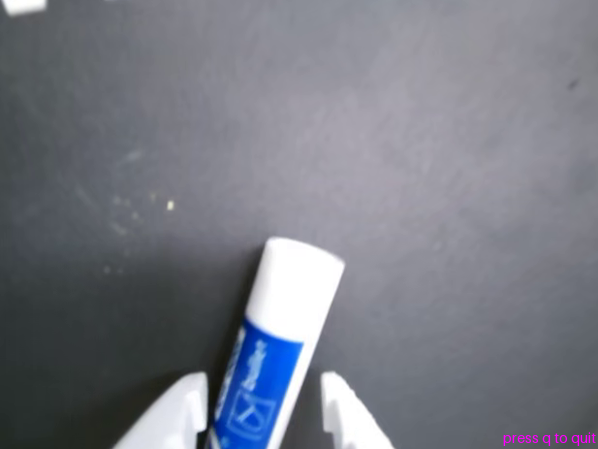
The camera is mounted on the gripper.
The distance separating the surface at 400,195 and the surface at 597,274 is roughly 62mm.
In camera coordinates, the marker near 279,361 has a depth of 74mm.
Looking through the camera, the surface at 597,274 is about 93mm away.
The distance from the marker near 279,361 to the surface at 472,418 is 64mm.
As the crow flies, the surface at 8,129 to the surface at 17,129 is 2mm.
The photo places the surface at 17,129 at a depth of 77mm.
